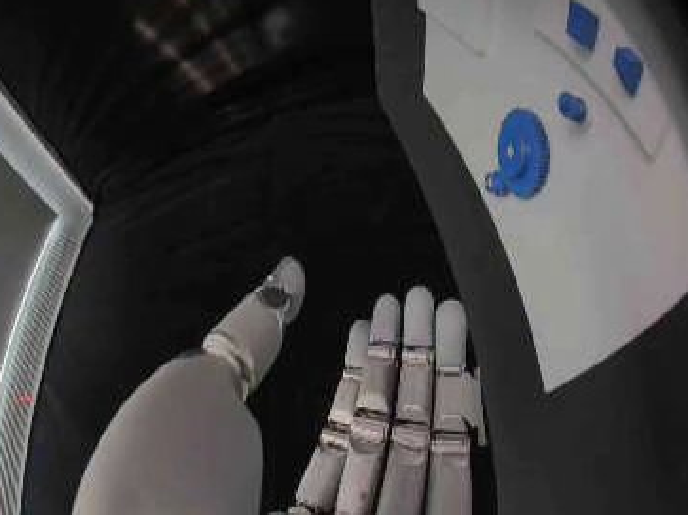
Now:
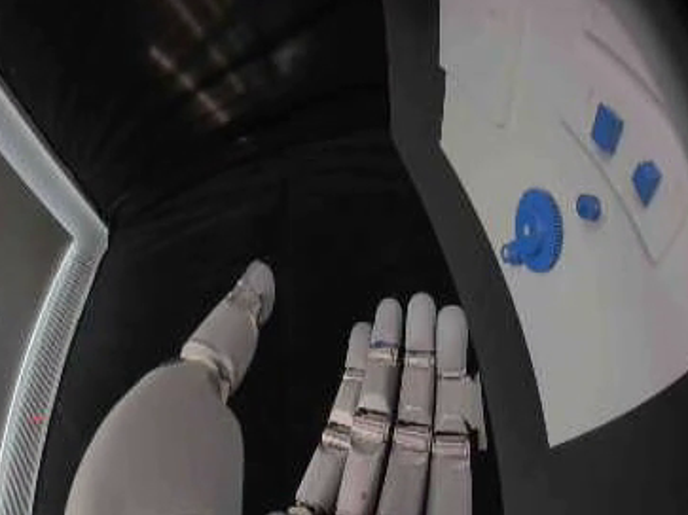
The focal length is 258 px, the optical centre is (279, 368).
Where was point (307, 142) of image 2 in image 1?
[294, 110]
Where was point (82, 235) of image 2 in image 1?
[67, 212]
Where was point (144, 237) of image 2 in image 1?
[129, 211]
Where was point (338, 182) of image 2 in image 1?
[324, 148]
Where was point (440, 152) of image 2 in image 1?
[423, 99]
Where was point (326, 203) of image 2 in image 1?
[312, 168]
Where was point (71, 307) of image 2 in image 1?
[56, 286]
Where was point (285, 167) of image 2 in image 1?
[270, 135]
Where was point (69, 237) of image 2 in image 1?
[53, 215]
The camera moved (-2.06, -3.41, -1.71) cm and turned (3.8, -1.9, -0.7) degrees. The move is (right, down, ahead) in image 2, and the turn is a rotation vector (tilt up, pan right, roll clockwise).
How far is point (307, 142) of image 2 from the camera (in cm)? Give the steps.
Same point in image 1: (294, 110)
Lens distortion: too large to triangulate
Estimated depth: about 104.5 cm
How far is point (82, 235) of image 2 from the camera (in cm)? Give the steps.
Same point in image 1: (67, 212)
Lens distortion: too large to triangulate
Estimated depth: about 138.3 cm
